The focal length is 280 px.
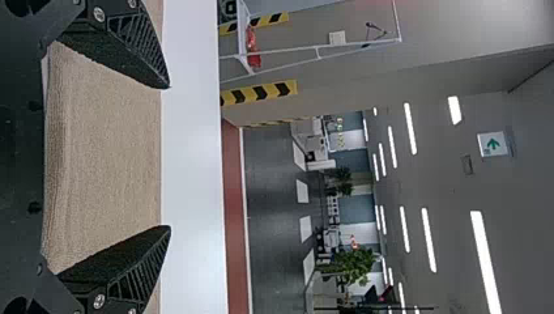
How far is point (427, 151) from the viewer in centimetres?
530.7

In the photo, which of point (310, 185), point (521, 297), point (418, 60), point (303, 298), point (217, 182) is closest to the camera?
point (217, 182)

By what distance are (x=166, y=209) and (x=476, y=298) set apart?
4.944 meters

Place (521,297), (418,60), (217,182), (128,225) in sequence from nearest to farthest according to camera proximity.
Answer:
(128,225), (217,182), (418,60), (521,297)

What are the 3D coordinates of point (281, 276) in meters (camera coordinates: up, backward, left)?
(-1.921, -4.499, -0.005)

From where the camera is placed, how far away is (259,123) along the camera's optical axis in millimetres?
3065

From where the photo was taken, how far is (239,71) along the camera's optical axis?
2340 mm

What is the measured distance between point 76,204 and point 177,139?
0.724ft

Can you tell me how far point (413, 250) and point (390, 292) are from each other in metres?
1.985

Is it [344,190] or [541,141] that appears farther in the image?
[344,190]

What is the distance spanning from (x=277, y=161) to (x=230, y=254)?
2.637 metres

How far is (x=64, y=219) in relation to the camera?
0.277 m

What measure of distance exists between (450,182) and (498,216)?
135.0 cm

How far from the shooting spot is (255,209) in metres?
3.672

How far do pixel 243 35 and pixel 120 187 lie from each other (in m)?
1.947

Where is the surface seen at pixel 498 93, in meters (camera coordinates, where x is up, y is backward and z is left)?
(0.623, -2.813, -2.174)

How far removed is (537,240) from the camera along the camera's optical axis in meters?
2.505

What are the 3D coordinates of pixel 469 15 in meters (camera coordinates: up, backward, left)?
(1.023, -2.043, -1.370)

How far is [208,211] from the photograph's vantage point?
22.56 inches

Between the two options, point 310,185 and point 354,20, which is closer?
point 354,20

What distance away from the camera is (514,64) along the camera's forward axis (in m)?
2.116

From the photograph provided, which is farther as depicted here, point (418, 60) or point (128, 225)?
point (418, 60)

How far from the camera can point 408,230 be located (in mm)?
7875
